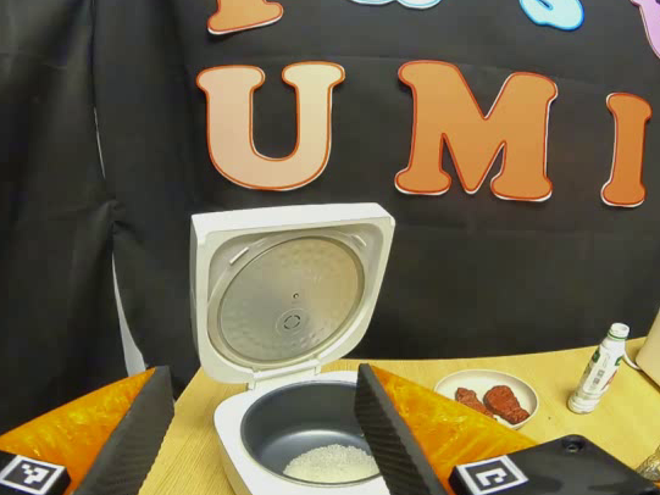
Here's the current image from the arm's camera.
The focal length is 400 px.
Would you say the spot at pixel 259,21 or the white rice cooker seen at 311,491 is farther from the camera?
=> The spot at pixel 259,21
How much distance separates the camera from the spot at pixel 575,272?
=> 32.2in
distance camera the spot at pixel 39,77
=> 22.5in
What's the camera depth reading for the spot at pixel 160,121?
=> 31.5in
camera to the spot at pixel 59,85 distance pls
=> 25.0in
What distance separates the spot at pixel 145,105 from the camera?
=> 30.8in
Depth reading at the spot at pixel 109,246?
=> 33.5in
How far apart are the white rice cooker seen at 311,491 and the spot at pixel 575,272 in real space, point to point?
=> 32.3in
